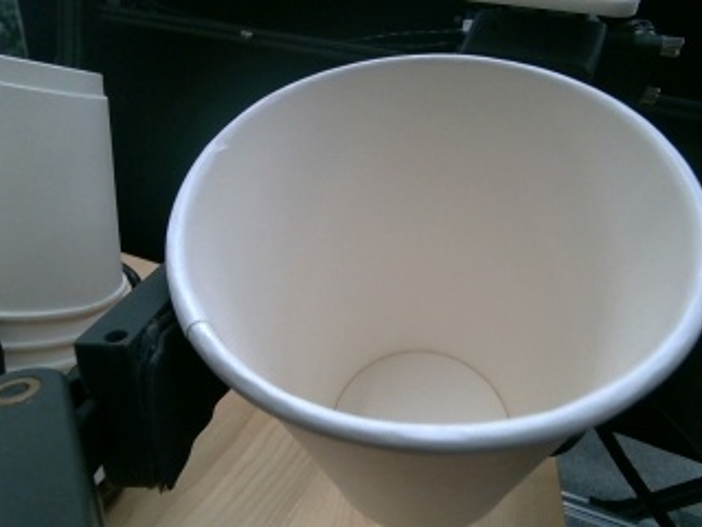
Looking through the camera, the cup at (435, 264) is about 11.4 cm away.
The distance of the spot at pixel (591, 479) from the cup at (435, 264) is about 166.1 cm.
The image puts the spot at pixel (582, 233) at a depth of 8.5 cm.
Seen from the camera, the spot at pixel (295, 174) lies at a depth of 9.8 cm.
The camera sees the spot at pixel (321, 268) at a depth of 11.0 cm.
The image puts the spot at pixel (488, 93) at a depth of 9.4 cm.
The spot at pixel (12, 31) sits 158.1 cm from the camera.
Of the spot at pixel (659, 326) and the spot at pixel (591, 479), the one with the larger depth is the spot at pixel (591, 479).
